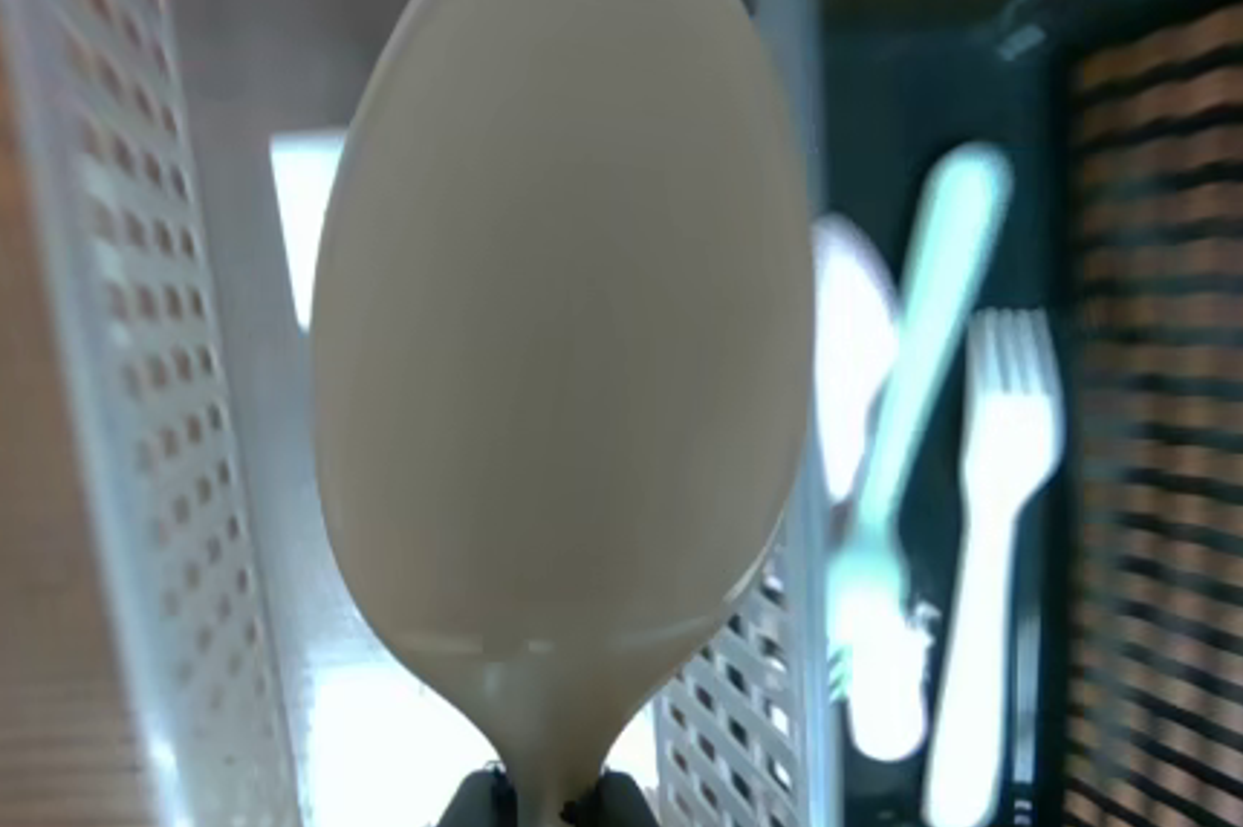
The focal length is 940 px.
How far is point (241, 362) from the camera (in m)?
0.236
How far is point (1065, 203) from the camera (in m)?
0.248
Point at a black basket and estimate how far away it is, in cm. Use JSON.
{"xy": [1154, 82], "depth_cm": 21.9}
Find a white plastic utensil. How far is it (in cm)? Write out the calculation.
Position in the image: (880, 657)
Opposite edges: (860, 750), (955, 150)
Apparent size = √((955 - 860)² + (750 - 150)²) = 607 px
Physical size ≈ 17.1 cm
Depth = focal length × physical size / apparent size = 940 × 17.1 / 607 = 26.5 cm
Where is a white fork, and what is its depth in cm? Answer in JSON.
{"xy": [1013, 386], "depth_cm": 26.1}
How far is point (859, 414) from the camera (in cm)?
25.9
